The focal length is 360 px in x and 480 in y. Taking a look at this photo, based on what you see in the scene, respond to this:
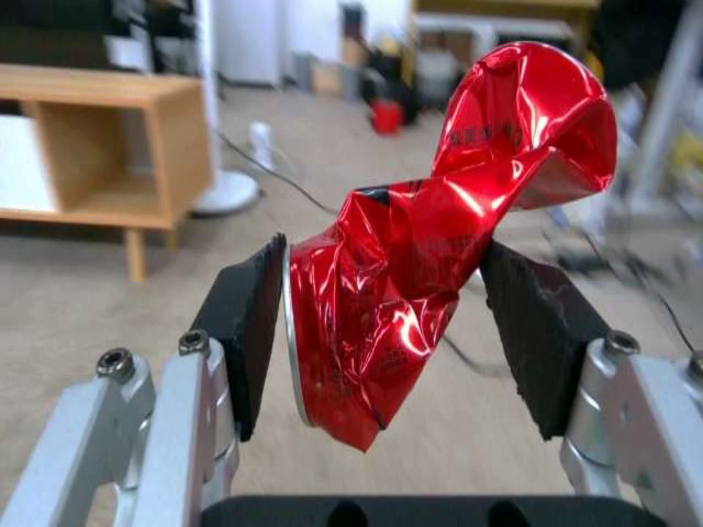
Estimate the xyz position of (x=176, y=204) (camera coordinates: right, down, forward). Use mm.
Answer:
(-545, -139, 1121)

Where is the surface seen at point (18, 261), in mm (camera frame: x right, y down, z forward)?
(-948, -4, 1020)

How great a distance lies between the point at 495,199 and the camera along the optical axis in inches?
4.23

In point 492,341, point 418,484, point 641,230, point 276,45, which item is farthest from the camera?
point 276,45

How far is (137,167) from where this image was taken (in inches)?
49.97

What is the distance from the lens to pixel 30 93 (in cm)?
92.0

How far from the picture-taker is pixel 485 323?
0.884 meters

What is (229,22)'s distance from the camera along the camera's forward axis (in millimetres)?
3470

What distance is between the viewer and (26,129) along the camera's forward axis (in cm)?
96.7

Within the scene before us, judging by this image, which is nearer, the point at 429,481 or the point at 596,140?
the point at 596,140

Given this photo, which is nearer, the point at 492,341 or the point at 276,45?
the point at 492,341

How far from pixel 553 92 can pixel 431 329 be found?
0.216 feet

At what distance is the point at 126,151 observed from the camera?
1.260 m

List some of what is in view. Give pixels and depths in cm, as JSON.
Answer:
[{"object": "red wrapper", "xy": [440, 241], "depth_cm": 11.2}]

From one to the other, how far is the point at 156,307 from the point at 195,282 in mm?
111

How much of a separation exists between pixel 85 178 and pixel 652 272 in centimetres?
173.9

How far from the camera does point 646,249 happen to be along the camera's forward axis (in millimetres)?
1164

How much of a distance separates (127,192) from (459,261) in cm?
130.4
